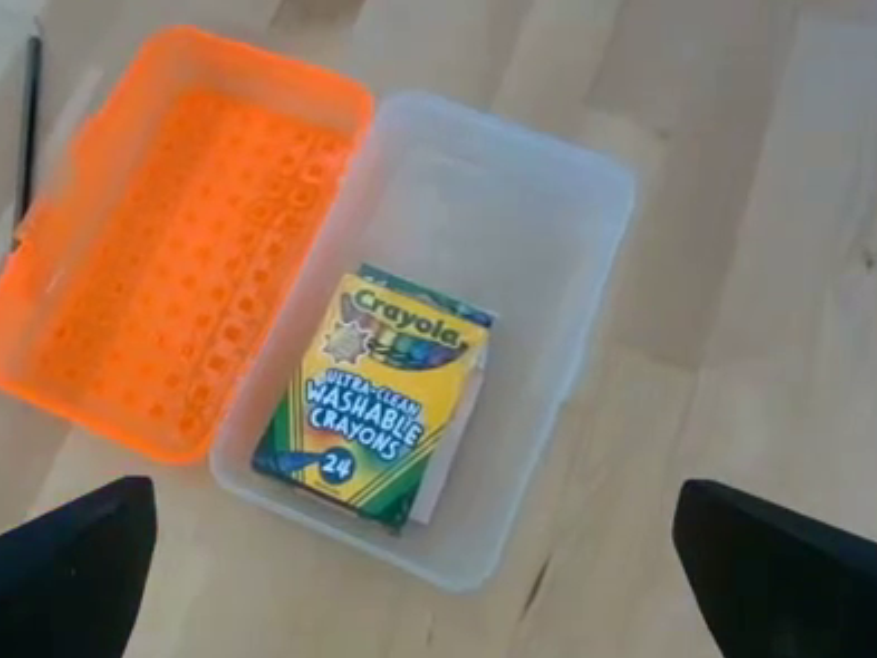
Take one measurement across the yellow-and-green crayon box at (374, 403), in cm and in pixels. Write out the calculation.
Physical size ≈ 10.3 cm
Edges: (335, 500), (422, 289)
Apparent size = √((422 − 335)² + (500 − 289)²) = 228 px
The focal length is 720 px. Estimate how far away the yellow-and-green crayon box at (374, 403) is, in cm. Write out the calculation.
Depth = focal length × physical size / apparent size = 720 × 10.3 / 228 = 32.5 cm
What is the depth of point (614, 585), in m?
0.326
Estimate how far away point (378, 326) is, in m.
0.325
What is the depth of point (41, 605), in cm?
7.9
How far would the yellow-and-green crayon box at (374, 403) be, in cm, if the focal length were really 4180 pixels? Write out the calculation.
Depth = focal length × physical size / apparent size = 4180 × 10.3 / 228 = 188.8 cm
